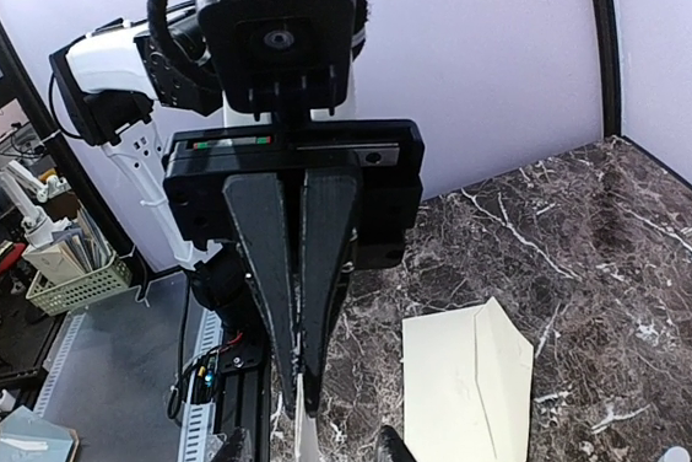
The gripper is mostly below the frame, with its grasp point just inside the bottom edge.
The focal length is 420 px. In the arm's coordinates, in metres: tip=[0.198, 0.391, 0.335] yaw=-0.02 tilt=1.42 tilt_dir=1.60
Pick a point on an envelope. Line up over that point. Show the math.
Envelope: pixel (468, 359)
Where the gripper would land: below the image
Error right in the image ≈ 0.078 m
Error up in the image ≈ 0.234 m
Image right, in the arm's axes = (cos(yaw), sin(yaw)) = (cos(-0.02), sin(-0.02)) = (1.000, -0.020)
Image up, in the arm's axes = (-sin(yaw), cos(yaw)) = (0.020, 1.000)
Move = error right × image right + error up × image up = 0.078 × (1.000, -0.020) + 0.234 × (0.020, 1.000) = (0.083, 0.232) m
Goal = tip + move = (0.198, 0.391) + (0.083, 0.232) = (0.281, 0.623) m
Distance to move = √(0.083² + 0.232²) = 0.246 m
Lined up before moving (within 0.02 m)? 0.246 ≥ 0.02, so no
